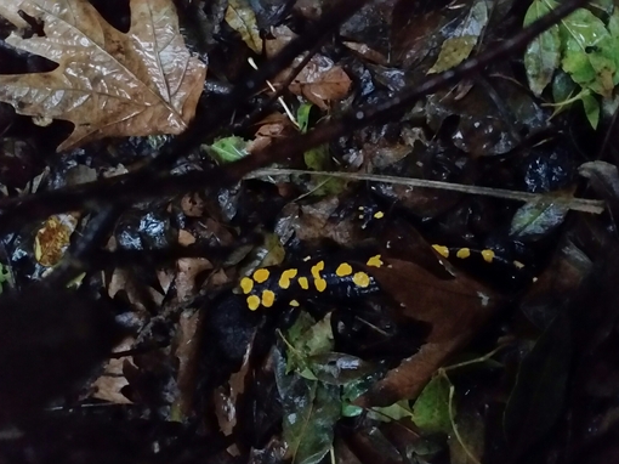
Find the depth of the fire salamander at (356, 272). Report lengths in millimeters.
=> About 547 millimetres.
How far does the thin twig at (443, 185) lie from the point of view of this shot in millimeters?
=> About 529 millimetres.
I'd like the distance from the camera to the spot at pixel (388, 185). Report lengths in millimeters.
=> About 539 millimetres.
Please tell me the depth of the spot at pixel (215, 311) as seen from the camera. Report lengths in millimeters.
=> About 577 millimetres.
how far is it the thin twig at (443, 185) to the brown dead leaf at (432, 309)
Report lengths in millimeters.
=> About 74 millimetres.
